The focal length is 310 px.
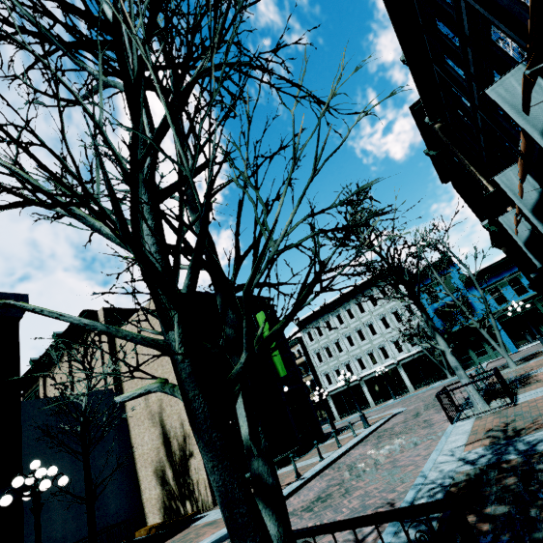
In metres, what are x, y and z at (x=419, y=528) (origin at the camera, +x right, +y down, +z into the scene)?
(2.27, 3.93, 4.57)

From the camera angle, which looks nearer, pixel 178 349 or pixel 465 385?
pixel 178 349

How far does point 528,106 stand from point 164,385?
7.74m

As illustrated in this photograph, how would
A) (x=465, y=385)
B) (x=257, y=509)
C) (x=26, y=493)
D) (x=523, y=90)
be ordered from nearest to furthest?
1. (x=257, y=509)
2. (x=523, y=90)
3. (x=26, y=493)
4. (x=465, y=385)

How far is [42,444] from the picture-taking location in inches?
630

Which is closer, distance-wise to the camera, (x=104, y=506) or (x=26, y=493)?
(x=26, y=493)

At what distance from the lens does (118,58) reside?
2.89m

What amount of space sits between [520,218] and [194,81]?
1607cm

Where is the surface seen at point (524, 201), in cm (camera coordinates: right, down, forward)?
(842, -232, 1010)

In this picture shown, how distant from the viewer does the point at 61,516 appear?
1501 cm

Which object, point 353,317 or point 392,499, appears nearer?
point 392,499

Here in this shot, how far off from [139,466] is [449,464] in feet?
58.2

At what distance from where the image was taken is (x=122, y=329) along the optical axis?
2.22 m

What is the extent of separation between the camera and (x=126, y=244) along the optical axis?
177 centimetres

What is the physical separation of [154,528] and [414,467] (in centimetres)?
1433

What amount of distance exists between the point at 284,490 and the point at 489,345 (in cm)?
2750

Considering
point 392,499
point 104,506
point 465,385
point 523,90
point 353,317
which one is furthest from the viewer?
point 353,317

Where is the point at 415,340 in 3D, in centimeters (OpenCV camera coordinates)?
(1612, 773, 3377)

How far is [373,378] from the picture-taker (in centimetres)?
3587

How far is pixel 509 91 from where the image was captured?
6559 mm

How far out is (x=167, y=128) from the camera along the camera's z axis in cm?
270

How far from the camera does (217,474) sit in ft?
6.65

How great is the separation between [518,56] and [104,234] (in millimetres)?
10004
